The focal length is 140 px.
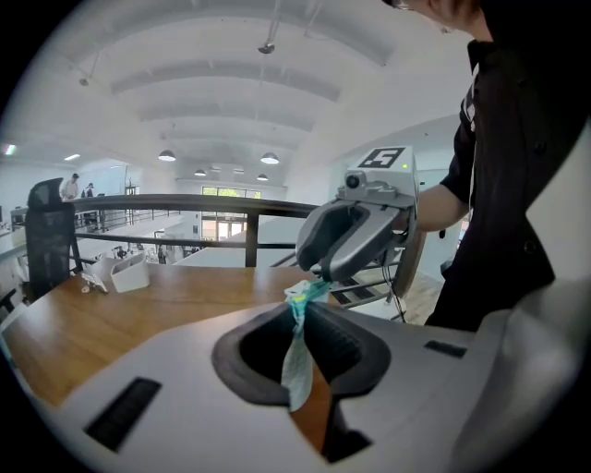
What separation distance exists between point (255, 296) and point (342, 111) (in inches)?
146.32

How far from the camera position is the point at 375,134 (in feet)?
5.465

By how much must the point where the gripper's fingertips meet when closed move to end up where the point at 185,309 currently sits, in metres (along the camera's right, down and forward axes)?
(-0.285, 0.135, 0.158)

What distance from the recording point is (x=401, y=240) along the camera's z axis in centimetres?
14.7

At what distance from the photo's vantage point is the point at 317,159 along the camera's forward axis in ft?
11.723

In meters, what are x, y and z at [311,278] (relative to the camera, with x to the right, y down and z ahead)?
(0.062, 0.172, 0.521)

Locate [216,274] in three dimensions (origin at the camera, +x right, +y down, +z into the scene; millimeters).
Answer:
(-288, 148, 455)

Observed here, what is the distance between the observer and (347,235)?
0.116m

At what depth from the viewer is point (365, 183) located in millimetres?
158

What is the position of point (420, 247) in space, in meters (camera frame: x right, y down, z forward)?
(1.307, 0.135, 1.162)

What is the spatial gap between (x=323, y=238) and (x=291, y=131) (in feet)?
15.891

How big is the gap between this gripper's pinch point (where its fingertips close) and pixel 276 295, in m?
0.321

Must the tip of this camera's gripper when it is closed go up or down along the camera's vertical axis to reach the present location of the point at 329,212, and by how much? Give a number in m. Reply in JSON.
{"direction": "up", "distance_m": 0.079}

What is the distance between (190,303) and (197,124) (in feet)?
16.783

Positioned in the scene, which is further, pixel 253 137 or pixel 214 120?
pixel 253 137

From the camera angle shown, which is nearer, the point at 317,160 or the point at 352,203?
the point at 352,203

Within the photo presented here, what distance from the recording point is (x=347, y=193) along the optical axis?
0.567 ft

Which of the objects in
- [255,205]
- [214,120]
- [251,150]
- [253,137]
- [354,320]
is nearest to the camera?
[354,320]

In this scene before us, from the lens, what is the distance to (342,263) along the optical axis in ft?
0.320

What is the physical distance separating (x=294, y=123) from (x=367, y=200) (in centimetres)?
457.4

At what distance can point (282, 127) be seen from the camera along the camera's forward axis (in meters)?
3.547

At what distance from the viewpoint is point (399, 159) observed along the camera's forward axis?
5.15 inches

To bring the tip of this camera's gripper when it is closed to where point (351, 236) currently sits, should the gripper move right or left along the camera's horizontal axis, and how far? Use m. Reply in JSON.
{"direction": "right", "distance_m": 0.039}

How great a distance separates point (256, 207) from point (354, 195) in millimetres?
526

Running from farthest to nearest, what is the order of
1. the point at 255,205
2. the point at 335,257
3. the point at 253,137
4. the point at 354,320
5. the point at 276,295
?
the point at 253,137, the point at 255,205, the point at 276,295, the point at 335,257, the point at 354,320

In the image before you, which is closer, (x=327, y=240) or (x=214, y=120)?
(x=327, y=240)

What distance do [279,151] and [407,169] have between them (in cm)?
556.0
